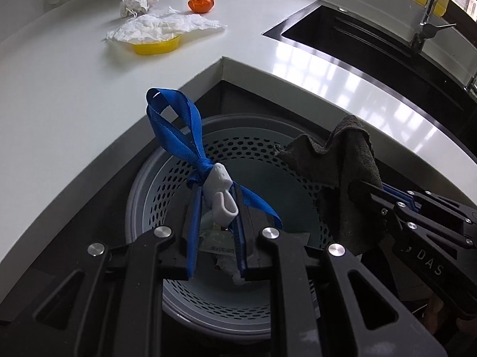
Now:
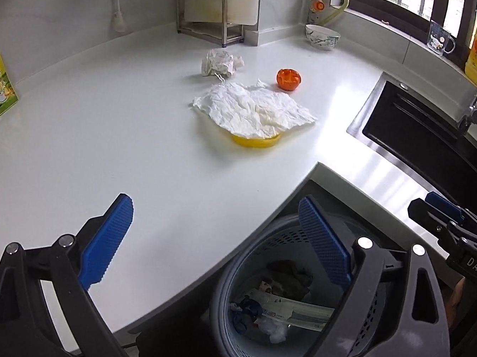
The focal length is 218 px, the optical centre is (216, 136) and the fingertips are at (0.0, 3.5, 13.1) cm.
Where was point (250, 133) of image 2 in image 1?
[145, 39]
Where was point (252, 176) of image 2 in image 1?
[147, 74]
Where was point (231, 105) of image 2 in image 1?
[136, 27]
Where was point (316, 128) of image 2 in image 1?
[226, 34]
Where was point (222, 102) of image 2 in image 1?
[128, 26]
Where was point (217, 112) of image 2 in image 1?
[121, 33]
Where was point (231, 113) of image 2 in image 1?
[133, 30]
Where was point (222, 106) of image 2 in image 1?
[127, 28]
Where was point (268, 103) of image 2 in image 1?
[174, 20]
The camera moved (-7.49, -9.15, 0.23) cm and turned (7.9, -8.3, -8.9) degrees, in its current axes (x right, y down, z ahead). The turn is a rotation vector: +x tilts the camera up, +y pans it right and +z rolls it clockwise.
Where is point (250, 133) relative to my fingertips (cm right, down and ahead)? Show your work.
Match in image 1: (145, 39)
Lens distortion: too large to triangulate
Depth by eye ≈ 27.1 cm
Right of the camera = (x − centre x) × depth ÷ focal length = (250 − 216) × 27.1 ÷ 218 = 4.2 cm
Down from the camera = (y − centre y) × depth ÷ focal length = (133 − 136) × 27.1 ÷ 218 = -0.4 cm
From the fingertips = (right, down, depth) − fingertips = (4.2, -0.4, 27.1) − (0.0, 3.5, 13.1) = (4.2, -3.9, 14.0) cm
Is that point where the fingertips would close? no
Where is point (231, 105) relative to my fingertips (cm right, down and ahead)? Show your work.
Match in image 1: (136, 27)
Lens distortion: too large to triangulate
Depth by eye ≈ 31.0 cm
Right of the camera = (x − centre x) × depth ÷ focal length = (231 − 216) × 31.0 ÷ 218 = 2.1 cm
Down from the camera = (y − centre y) × depth ÷ focal length = (105 − 136) × 31.0 ÷ 218 = -4.4 cm
From the fingertips = (right, down, depth) − fingertips = (2.1, -4.4, 31.0) − (0.0, 3.5, 13.1) = (2.1, -7.9, 17.9) cm
Is that point where the fingertips would close? no
